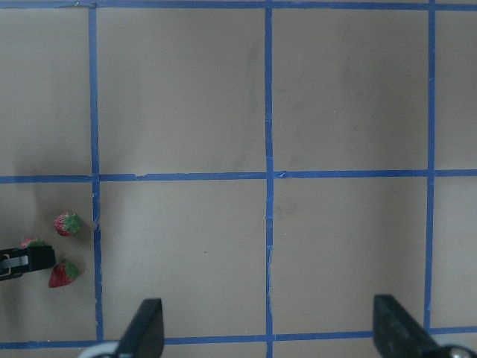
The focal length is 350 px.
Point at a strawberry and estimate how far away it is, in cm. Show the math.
Pixel: (65, 272)
Opposite edges: (63, 262), (63, 286)
Size in pixels = 286 − 262 = 24 px
Actual size ≈ 3.2 cm
Distance from the camera = focal length × actual size / size in pixels = 350 × 3.2 / 24 = 46.7 cm
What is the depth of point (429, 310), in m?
0.518
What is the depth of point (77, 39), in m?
0.471
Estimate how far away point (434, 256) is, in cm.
51.4
